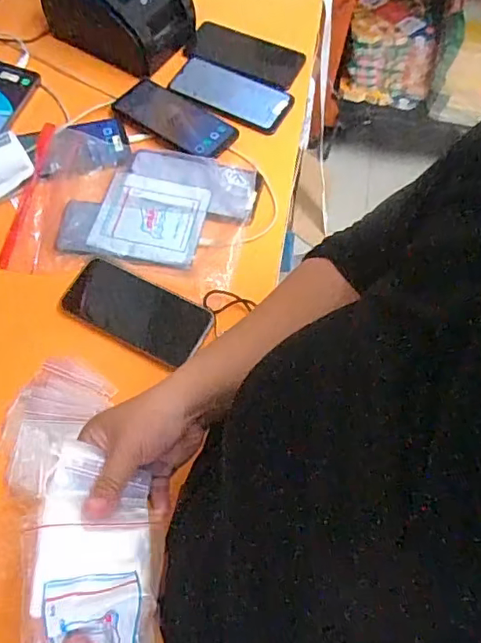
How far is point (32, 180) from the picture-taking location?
656 mm

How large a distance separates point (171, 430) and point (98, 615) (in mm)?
135

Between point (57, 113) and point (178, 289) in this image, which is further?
point (57, 113)

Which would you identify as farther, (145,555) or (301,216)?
(301,216)

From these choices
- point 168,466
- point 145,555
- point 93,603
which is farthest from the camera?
point 168,466

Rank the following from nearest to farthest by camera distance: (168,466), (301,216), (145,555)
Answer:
(145,555) < (168,466) < (301,216)

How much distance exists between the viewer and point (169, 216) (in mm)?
657

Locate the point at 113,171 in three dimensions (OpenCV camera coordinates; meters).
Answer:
(-0.166, -0.188, 0.686)

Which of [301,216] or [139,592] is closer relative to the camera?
[139,592]

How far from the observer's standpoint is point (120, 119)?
2.365 ft

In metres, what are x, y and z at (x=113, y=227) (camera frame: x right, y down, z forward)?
(-0.157, -0.110, 0.645)

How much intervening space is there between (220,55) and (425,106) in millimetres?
1040

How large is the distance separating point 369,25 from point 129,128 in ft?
3.951

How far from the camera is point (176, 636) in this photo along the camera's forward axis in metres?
0.355

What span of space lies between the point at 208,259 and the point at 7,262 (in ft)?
0.778

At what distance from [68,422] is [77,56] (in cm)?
55.4

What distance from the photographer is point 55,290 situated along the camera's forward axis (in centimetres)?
62.7

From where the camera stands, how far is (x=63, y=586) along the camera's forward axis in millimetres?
324

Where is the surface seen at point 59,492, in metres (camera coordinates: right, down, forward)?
(-0.131, 0.124, 0.366)

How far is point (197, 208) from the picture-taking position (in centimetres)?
66.1

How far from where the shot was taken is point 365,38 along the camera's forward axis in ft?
5.382

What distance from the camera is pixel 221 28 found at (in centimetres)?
85.3

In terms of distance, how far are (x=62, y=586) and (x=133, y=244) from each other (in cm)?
40.5
